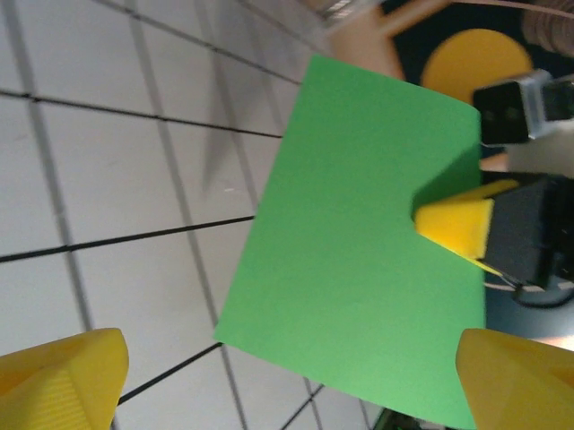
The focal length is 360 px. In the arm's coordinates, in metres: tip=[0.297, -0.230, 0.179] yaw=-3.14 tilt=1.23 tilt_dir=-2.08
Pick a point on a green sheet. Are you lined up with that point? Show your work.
Green sheet: at (345, 299)
Where the gripper would land if lowered vertically: (22, 375)
Error right in the image ~ 0.104 m
Error up in the image ~ 0.042 m
Image right, in the arm's axes = (cos(yaw), sin(yaw)) = (cos(-3.14), sin(-3.14)) = (-1.000, -0.002)
Image up, in the arm's axes = (-sin(yaw), cos(yaw)) = (0.002, -1.000)
Move = error right * image right + error up * image up = 0.104 * (-1.000, -0.002) + 0.042 * (0.002, -1.000) = (-0.104, -0.042) m
New position = tip + move = (0.297, -0.230) + (-0.104, -0.042) = (0.193, -0.272) m
Distance to move = sqrt((-0.104)**2 + (-0.042)**2) = 0.112 m
Lined up (within 0.02 m)? 0.112 >= 0.02, so no
